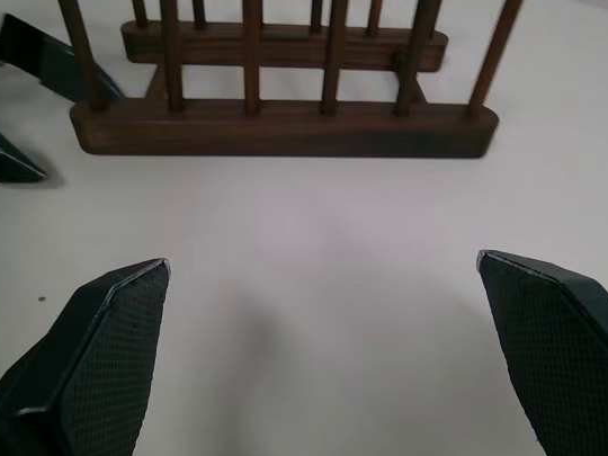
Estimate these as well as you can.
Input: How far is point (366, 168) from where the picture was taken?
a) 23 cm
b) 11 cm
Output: a)
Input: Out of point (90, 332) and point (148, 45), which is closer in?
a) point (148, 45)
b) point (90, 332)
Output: b)
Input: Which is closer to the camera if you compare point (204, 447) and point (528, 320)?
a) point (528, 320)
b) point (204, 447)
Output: a)
